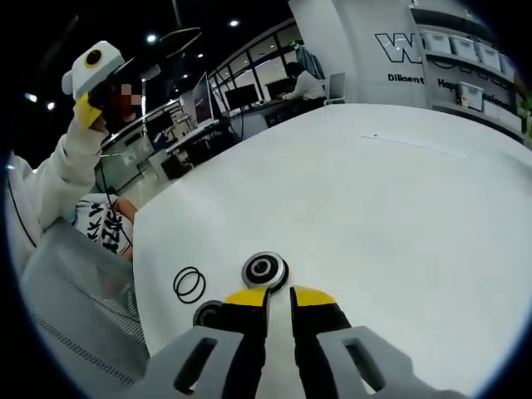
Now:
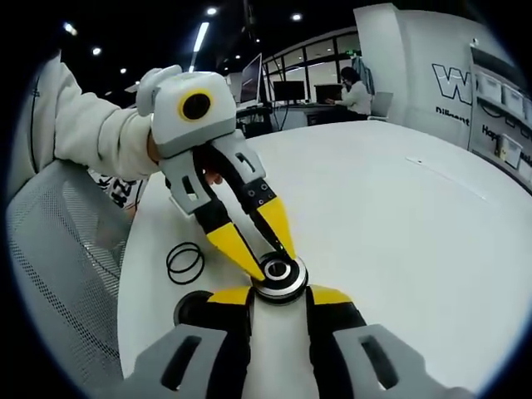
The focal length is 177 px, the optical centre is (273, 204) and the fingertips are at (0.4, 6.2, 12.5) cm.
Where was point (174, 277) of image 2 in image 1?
[184, 298]
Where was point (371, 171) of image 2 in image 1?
[331, 159]
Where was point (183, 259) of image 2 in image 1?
[187, 282]
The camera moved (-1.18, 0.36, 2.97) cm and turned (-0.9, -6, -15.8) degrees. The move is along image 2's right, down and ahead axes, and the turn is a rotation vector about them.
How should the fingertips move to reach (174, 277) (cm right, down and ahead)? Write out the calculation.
Same point in image 1: (184, 298)
Lens distortion: too large to triangulate
Depth: about 14.4 cm
Right of the camera: about -9.7 cm
Down from the camera: about 7.2 cm
Offset = (right, down, depth) - fingertips = (-9.7, 7.2, 14.4) - (0.4, 6.2, 12.5) = (-10.1, 1.0, 1.9) cm
Would the fingertips close on that exact spot? no
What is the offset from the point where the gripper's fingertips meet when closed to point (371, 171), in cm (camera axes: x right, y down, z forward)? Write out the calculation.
Same point in image 1: (331, 159)
Lens distortion: too large to triangulate
Depth: about 28.1 cm
Right of the camera: about 17.8 cm
Down from the camera: about -6.0 cm
Offset = (right, down, depth) - fingertips = (17.8, -6.0, 28.1) - (0.4, 6.2, 12.5) = (17.4, -12.2, 15.6) cm
Would the fingertips close on that exact spot? no
